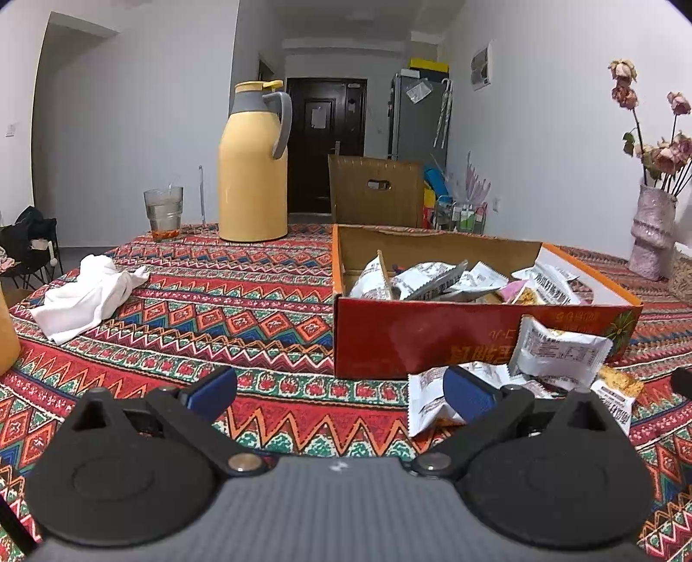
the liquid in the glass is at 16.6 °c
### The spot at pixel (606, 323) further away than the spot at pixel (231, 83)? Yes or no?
no

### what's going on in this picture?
a black gripper with blue pads faces an open red box with white wrapped packets in and around it, with a yellow jug, a glass, a white cloth and a vase of dried flowers nearby.

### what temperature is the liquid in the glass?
it's at 16.6 °c.

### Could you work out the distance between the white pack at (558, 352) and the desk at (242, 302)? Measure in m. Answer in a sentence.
The segment joining the white pack at (558, 352) and the desk at (242, 302) has a length of 0.315m.

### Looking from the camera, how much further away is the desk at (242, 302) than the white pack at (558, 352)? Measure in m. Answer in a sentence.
How much farther the desk at (242, 302) is than the white pack at (558, 352) from the camera: 0.145m.

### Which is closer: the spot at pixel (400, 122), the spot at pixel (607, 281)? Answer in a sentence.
Weighing the spot at pixel (400, 122) against the spot at pixel (607, 281) for camera distance, the nearer is the spot at pixel (607, 281).

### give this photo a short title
gripper reaching toward wrapped snacks

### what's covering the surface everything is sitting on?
a colourful patterned tablecloth

